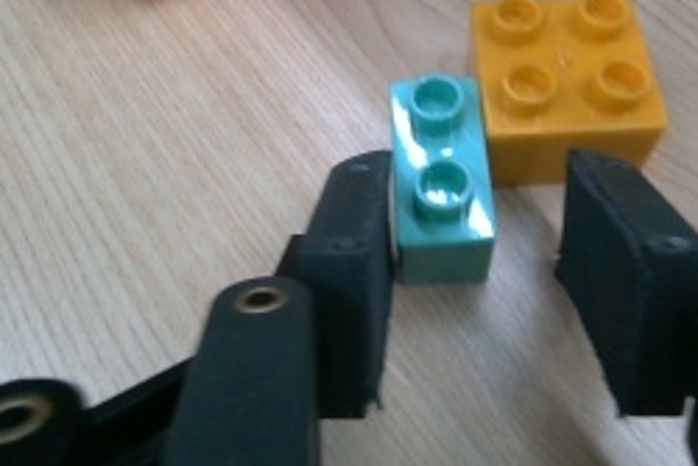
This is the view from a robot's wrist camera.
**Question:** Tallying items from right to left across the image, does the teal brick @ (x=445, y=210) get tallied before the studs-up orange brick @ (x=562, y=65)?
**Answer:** No

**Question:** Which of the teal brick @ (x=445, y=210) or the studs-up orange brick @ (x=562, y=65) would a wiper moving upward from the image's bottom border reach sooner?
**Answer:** The teal brick

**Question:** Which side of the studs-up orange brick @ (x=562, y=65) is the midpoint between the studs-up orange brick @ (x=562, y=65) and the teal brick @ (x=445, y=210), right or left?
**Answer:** Left

